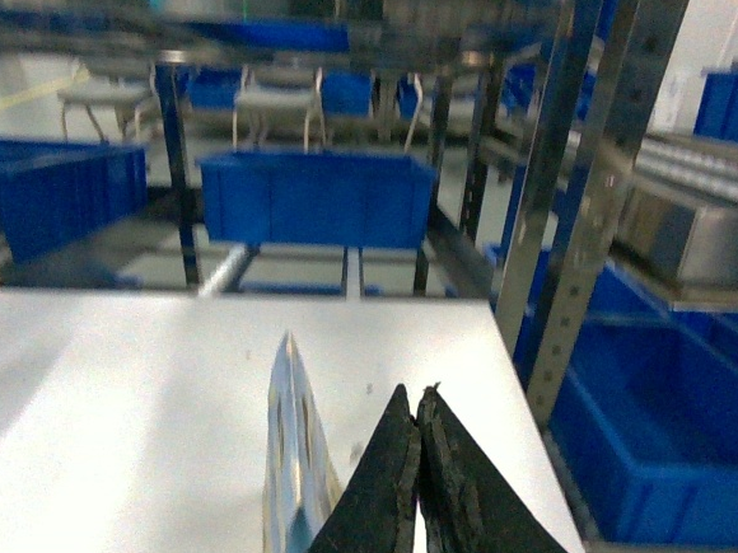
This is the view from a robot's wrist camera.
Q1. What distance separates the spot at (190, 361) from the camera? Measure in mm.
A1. 518 mm

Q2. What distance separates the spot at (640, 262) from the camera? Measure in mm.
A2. 571 mm

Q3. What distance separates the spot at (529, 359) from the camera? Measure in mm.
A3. 731 mm

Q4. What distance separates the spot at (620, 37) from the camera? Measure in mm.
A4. 511 mm

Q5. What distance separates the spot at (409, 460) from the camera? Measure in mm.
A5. 81 mm

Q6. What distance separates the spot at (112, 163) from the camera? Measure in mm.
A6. 1122 mm

